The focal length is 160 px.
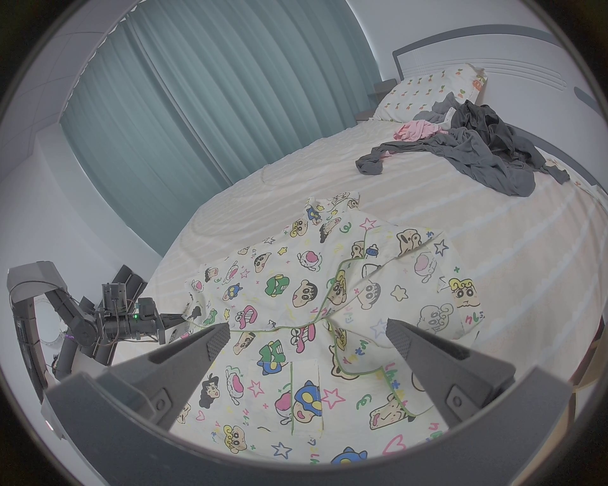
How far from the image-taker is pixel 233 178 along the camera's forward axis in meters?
1.452

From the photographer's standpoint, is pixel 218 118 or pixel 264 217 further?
pixel 218 118

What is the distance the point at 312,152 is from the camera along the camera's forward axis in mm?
866

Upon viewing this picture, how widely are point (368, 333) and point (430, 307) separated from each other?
81 mm

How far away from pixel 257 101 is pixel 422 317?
161.8cm

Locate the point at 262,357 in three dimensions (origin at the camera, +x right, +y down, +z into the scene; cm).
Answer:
(-6.0, 16.7, 20.7)

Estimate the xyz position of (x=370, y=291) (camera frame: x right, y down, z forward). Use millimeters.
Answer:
(92, 66, 209)

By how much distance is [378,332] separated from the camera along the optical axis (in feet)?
0.536

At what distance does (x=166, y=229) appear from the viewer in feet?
5.602

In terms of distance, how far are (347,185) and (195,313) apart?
0.528 metres

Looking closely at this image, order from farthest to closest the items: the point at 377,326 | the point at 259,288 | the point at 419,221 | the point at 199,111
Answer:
the point at 199,111
the point at 259,288
the point at 419,221
the point at 377,326

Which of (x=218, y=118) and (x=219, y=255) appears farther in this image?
(x=218, y=118)

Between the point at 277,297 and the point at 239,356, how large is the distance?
0.117 metres

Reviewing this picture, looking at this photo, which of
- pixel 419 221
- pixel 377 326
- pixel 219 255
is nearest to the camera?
pixel 377 326

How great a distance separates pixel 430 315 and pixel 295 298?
7.54 inches

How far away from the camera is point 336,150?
0.718 metres

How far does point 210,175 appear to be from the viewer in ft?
4.570

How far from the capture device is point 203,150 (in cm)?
123.2

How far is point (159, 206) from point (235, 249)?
6.107ft

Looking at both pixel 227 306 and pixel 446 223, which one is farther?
pixel 227 306

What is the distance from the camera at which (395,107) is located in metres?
0.656

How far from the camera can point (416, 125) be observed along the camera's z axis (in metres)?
0.389

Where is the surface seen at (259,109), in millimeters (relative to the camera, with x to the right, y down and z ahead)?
(-363, -1110, 1097)
